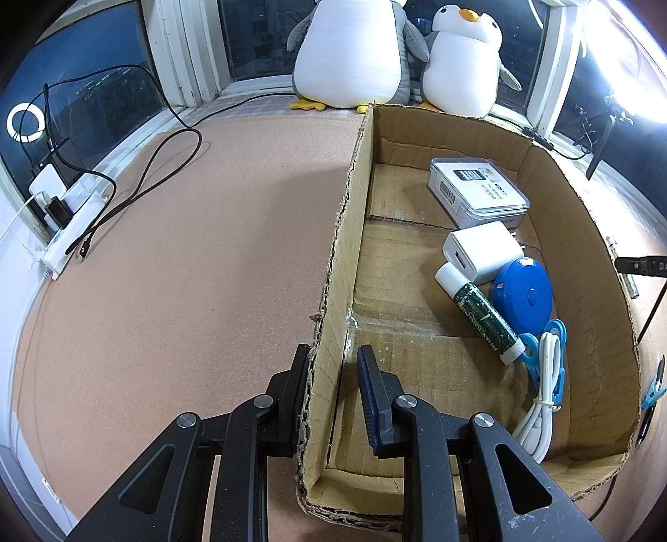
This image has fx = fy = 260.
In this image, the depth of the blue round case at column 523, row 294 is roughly 12.1 centimetres.
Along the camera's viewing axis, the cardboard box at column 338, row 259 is 10.1 centimetres out.
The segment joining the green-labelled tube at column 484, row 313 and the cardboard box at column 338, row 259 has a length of 8.8 centimetres.
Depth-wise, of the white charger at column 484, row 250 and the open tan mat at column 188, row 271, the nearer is the white charger.
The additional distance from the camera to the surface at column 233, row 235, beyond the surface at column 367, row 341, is 4.9 centimetres.
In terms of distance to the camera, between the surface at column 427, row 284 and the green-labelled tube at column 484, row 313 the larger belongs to the surface at column 427, row 284.
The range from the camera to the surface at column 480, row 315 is 12.5 centimetres.
